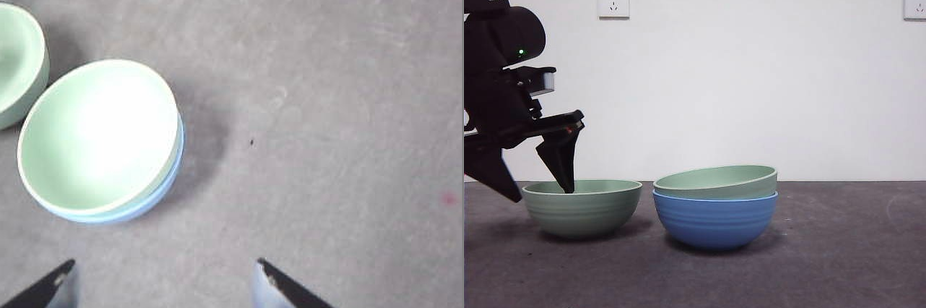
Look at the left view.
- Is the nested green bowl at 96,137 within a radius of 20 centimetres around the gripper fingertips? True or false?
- False.
